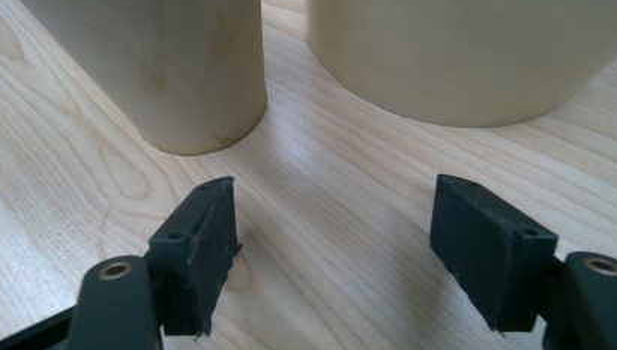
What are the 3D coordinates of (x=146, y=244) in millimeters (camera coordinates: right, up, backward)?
(-53, -22, -105)

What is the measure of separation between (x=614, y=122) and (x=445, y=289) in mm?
105

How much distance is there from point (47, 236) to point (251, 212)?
67mm

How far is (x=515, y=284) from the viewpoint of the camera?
2.45 inches

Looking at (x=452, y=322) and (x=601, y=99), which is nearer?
(x=452, y=322)

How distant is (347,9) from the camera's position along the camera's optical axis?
4.47 inches

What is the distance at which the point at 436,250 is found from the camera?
10.2 centimetres

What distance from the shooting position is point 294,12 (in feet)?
0.55

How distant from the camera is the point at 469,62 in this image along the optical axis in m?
0.10

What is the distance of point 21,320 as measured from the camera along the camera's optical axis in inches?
3.68

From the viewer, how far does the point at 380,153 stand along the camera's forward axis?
0.407 feet

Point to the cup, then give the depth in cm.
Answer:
[174, 62], 8.2 cm

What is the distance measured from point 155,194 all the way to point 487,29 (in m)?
0.12

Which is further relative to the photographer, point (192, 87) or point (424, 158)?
point (424, 158)

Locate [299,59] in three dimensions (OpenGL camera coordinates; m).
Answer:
(-0.004, 0.053, -0.150)

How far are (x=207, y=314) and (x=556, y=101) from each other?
0.14 m

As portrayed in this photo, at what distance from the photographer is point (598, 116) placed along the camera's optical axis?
134 mm

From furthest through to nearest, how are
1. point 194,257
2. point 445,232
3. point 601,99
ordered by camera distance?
point 601,99, point 445,232, point 194,257

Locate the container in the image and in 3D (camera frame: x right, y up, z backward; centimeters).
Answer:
(469, 45), at (5.0, 4.0, -10.0)
